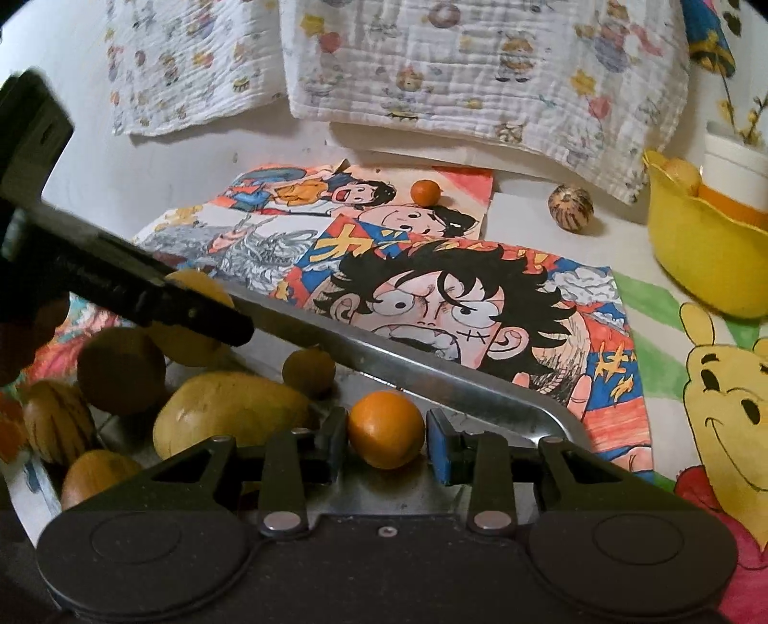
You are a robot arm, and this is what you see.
Suppose a robot labels objects in order along a horizontal pass, and the small orange @ [385, 430] gets a later label than the larger yellow-green fruit @ [244, 406]. Did it start at the right or left?
Left

If you average the pixel positions of the larger yellow-green fruit @ [244, 406] and the small orange @ [385, 430], is the result to the left or right of the larger yellow-green fruit @ [244, 406]?
Right

